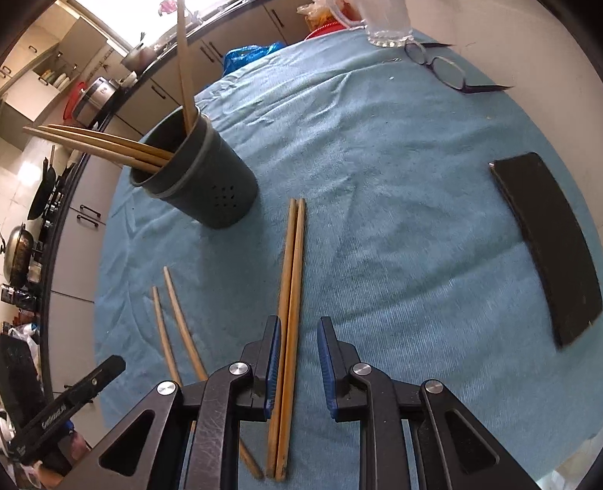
Operator: How far is the surface at (247, 186) away from the surface at (451, 387) in metres?
Robot: 0.233 m
Operator: how much farther is the surface at (147, 122) compared to the surface at (451, 387)
In metres, please.
Robot: 1.048 m
Operator: Estimate the distance from the camera to the surface at (149, 292). In metres, please.
Robot: 0.243 m
Operator: Need to know the nearer one: the surface at (192, 404) or the surface at (247, 186).
Robot: the surface at (192, 404)
Operator: How much distance separates the camera from the surface at (188, 341) in metres?
Robot: 0.192 m
Operator: Looking at this photo, what's the depth of the surface at (220, 300) in metres?
Robot: 0.201 m
Operator: what's the real distance the surface at (220, 300) to the surface at (192, 404)
In metres, please.
Robot: 0.147 m
